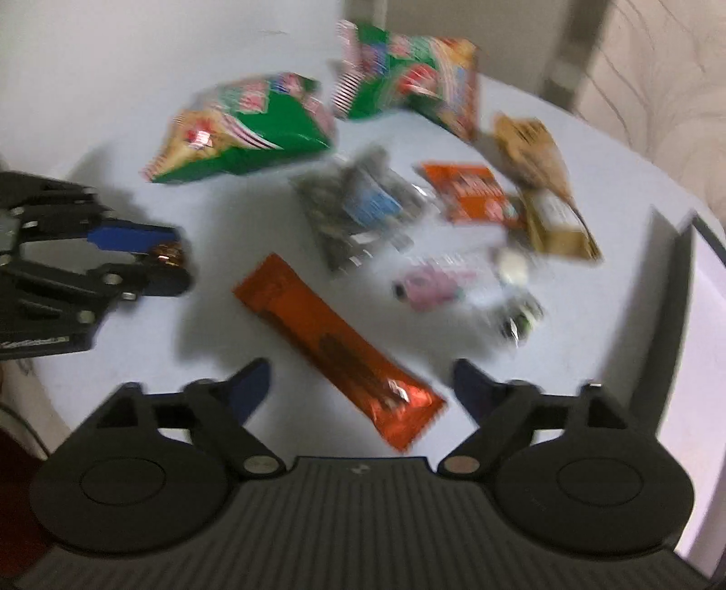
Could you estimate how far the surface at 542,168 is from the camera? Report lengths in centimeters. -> 21.6
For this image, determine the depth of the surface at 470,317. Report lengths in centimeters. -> 19.2
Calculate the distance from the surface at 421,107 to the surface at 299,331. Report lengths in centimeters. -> 21.0
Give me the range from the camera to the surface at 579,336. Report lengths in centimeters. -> 18.8
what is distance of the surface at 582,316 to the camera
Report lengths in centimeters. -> 19.6
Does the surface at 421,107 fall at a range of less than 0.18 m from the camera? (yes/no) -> No.
